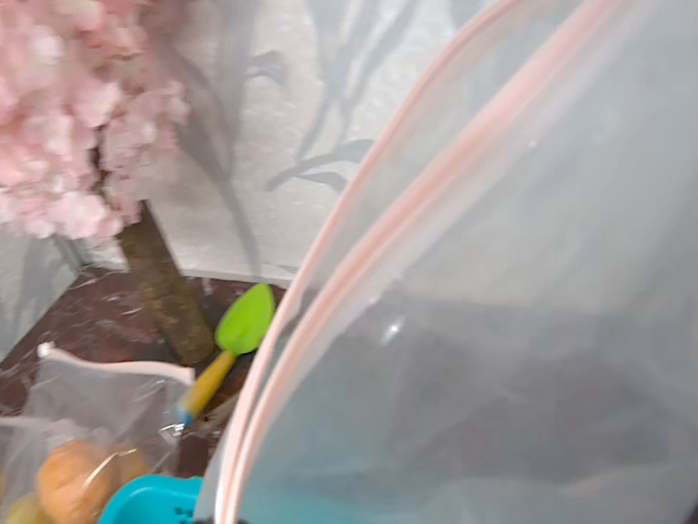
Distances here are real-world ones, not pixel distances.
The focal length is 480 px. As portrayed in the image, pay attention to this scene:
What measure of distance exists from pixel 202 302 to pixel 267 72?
316 millimetres

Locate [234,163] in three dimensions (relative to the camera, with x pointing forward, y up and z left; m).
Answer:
(0.609, 0.118, 0.151)

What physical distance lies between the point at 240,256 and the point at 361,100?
298mm

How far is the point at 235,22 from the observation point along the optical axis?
0.496 metres

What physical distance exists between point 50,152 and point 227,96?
9.75 inches

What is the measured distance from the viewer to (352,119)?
536mm

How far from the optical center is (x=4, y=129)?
1.029ft

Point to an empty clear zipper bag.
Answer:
(550, 278)

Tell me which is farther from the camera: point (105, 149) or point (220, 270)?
point (220, 270)

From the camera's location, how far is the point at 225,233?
69.2cm

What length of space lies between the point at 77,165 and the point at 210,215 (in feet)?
1.056

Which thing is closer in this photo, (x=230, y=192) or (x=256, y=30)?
(x=256, y=30)

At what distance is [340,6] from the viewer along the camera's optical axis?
1.526ft

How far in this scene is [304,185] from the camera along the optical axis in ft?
1.981

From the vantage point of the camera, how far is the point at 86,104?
1.112 ft

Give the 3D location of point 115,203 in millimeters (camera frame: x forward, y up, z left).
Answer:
(397, 49, 209)

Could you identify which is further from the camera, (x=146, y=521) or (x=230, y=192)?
(x=230, y=192)

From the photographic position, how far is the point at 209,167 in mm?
624
